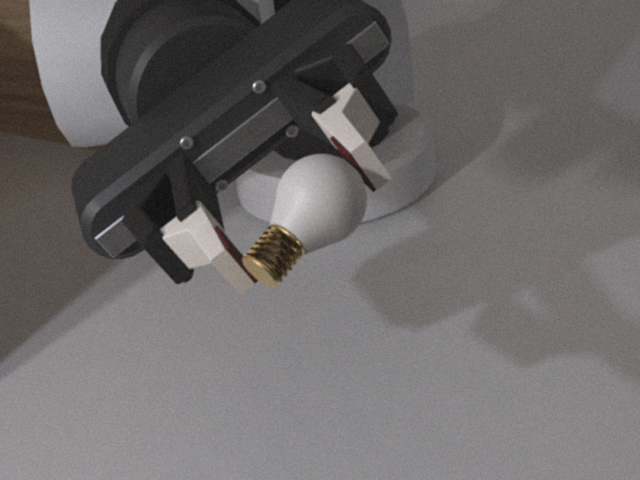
Which object lies further away from the lens, pixel (485, 383) or pixel (216, 214)? pixel (485, 383)
So how far away from us is the bulb @ (308, 215) in this picture? 0.296 metres
How far is pixel (352, 186) from me, looking through this camera? 0.299 metres
Give the depth of pixel (586, 53) relative to the camera. 0.807 metres
What's the depth of pixel (97, 129) in this frame? 0.505 metres
Give me the depth of pixel (334, 99). 0.333 metres
